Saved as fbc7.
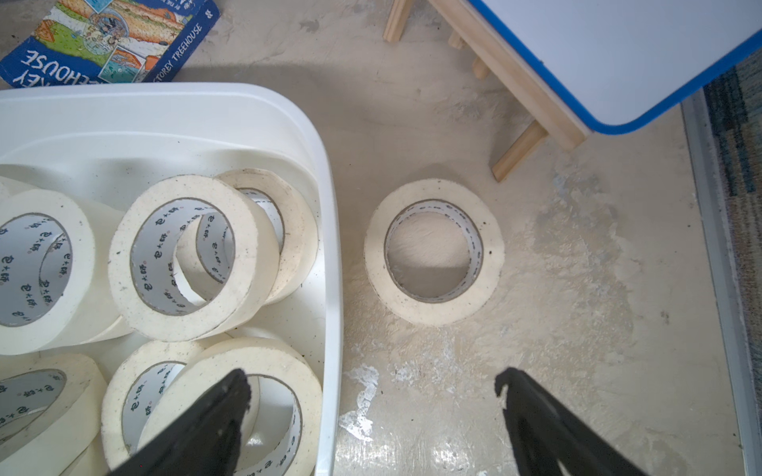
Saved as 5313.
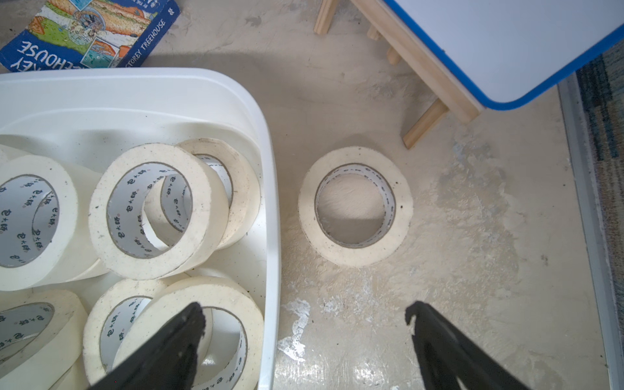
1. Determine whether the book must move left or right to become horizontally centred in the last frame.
right
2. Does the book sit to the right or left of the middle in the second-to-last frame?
left
